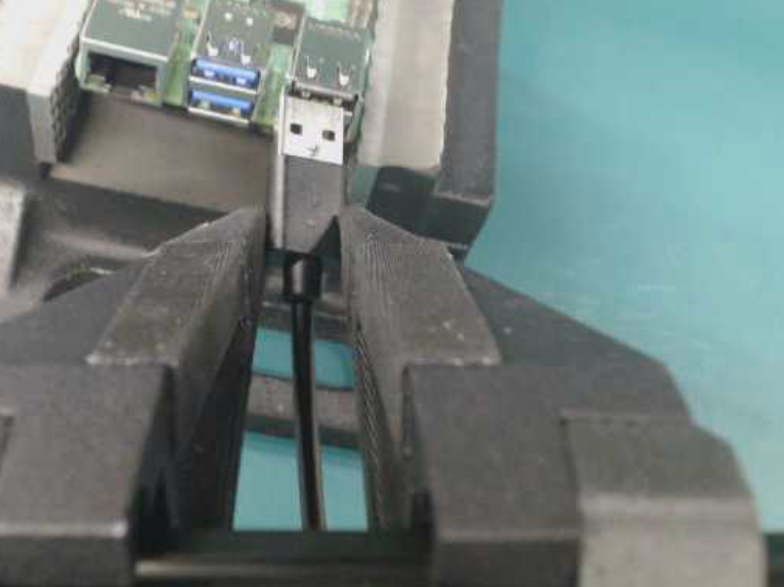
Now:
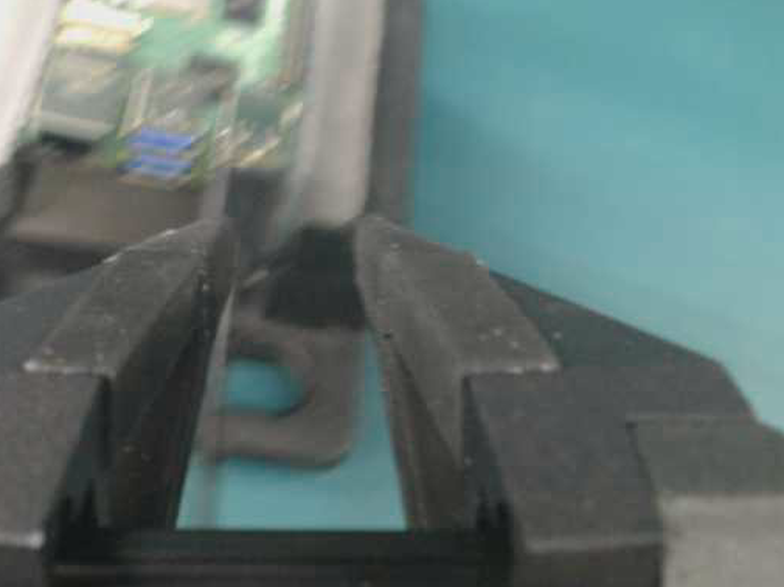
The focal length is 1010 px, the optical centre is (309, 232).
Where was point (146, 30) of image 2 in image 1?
out of view
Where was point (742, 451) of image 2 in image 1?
on the gripper
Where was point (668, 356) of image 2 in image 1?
on the gripper
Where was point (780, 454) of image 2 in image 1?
on the gripper
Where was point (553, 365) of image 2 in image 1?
on the gripper
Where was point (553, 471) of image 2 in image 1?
on the gripper
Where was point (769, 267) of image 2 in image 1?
out of view
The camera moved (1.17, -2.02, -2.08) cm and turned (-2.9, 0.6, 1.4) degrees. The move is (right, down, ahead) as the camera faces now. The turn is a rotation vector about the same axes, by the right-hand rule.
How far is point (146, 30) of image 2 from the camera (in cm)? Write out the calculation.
In image 1: out of view, so can't triangulate
Depth by eye ≈ 23.5 cm
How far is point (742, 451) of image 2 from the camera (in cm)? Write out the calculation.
In image 1: it moves with the camera, so can't triangulate
Depth by eye ≈ 7.5 cm
